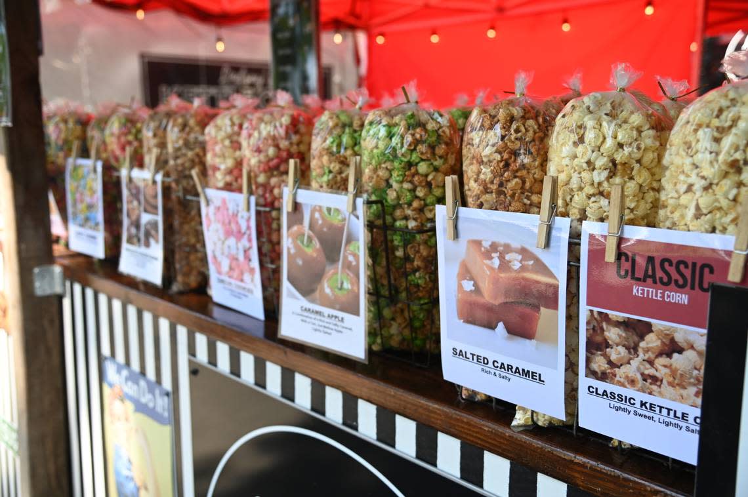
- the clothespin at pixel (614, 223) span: 75 mm.
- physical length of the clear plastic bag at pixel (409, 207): 318 mm.
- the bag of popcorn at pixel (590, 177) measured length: 372 mm.
